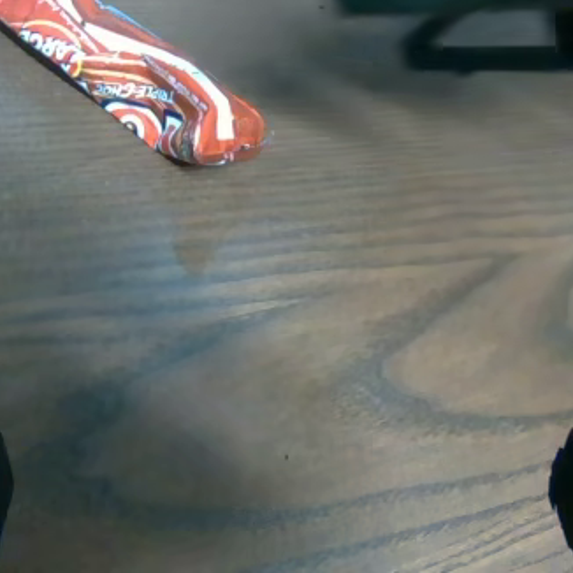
how far to the red snack bar seen at column 194, row 122 from gripper tips in each direction
I need it in cm. Round it.

left: 3, up: 2, forward: 15

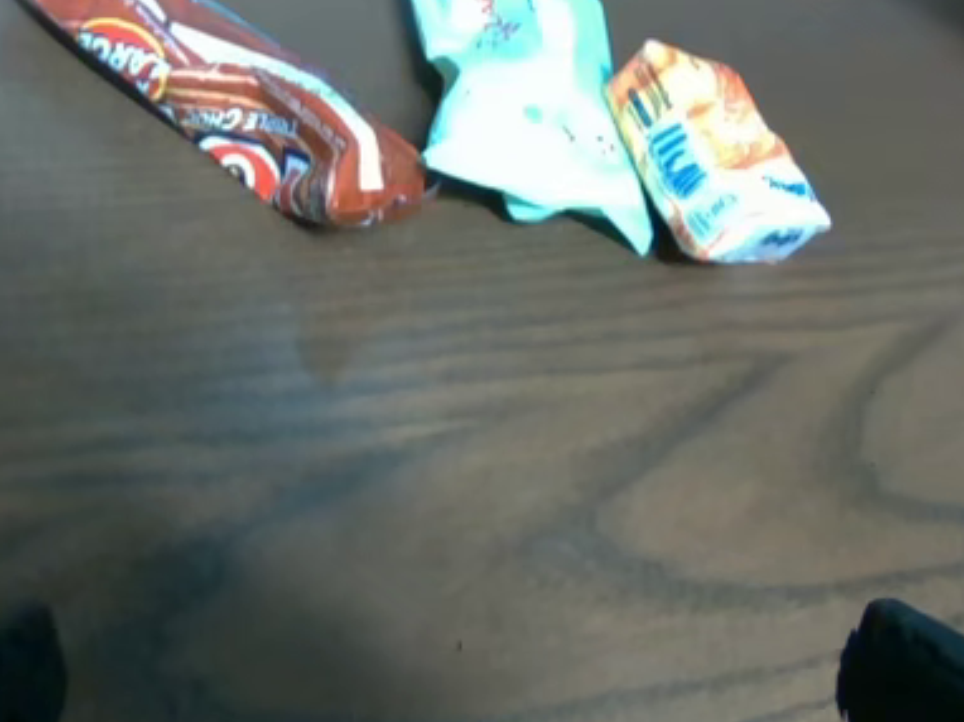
how far to the pale green packet seen at column 505, row 11 from gripper tips in each direction
I need it in cm. Round it.

right: 2, up: 6, forward: 22

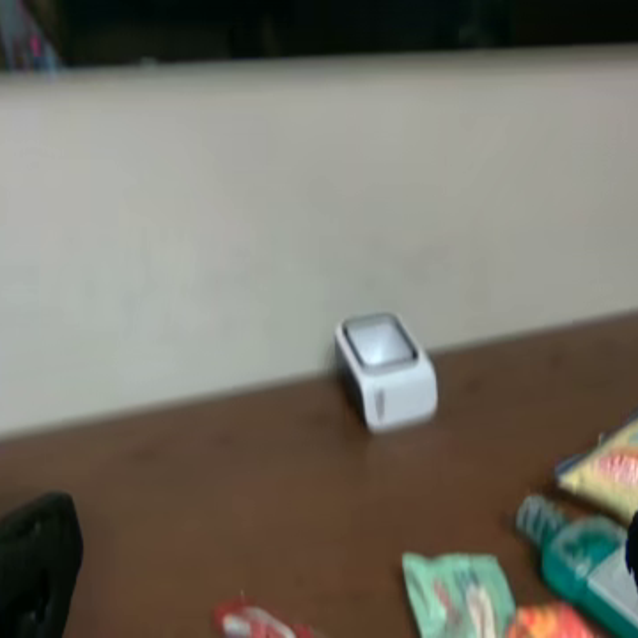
how far to the pale green packet seen at column 461, row 601 from gripper tips in each direction
I need it in cm. Round it.

right: 8, down: 28, forward: 20

